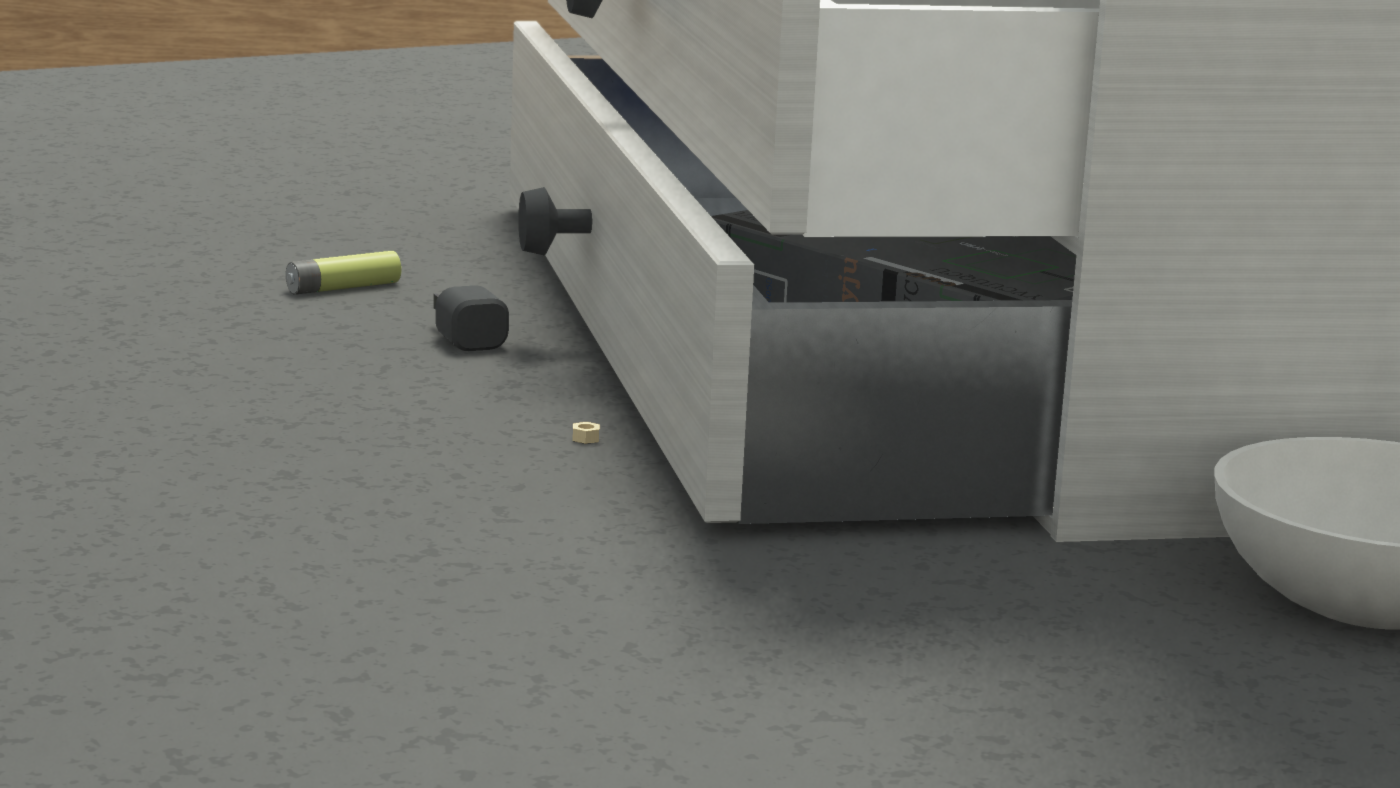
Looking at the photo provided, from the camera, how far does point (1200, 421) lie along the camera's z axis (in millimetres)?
858

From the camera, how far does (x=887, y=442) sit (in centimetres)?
84.8

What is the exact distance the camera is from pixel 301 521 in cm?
84.5

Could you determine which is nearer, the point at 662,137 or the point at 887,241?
the point at 887,241

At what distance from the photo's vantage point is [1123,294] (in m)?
0.838

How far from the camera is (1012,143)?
826mm

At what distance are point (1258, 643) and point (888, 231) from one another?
0.573 feet

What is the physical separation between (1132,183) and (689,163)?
1.598 feet

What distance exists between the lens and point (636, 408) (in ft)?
3.219

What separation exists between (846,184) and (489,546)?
164mm

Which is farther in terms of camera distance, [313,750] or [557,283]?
[557,283]

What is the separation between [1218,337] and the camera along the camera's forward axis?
2.789 ft

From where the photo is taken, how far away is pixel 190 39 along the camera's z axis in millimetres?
4687

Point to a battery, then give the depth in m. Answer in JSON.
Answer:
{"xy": [343, 272], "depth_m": 1.120}

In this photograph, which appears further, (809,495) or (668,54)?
(668,54)

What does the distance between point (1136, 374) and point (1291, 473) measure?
0.063 meters

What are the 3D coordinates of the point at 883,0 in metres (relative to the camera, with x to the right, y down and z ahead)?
(0.092, -0.197, 1.286)

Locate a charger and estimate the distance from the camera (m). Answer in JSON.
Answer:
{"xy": [471, 318], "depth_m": 1.039}

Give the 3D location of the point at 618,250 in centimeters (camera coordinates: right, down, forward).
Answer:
(-3.1, -5.5, 98.8)
